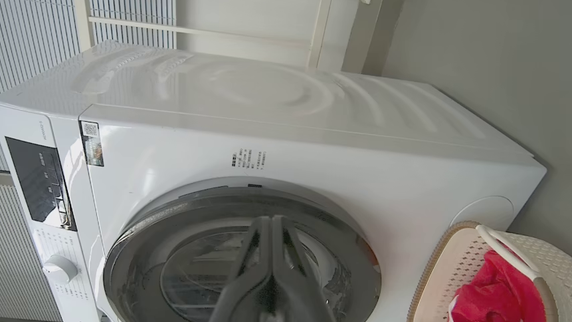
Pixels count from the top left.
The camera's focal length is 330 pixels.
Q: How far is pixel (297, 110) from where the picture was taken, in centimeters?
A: 53.7 centimeters
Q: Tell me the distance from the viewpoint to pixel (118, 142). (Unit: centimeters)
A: 42.3 centimeters
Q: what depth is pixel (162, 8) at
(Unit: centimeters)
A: 119.6 centimeters
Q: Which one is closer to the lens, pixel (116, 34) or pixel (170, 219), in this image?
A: pixel (170, 219)
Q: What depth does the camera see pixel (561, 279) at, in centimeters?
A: 38.3 centimeters
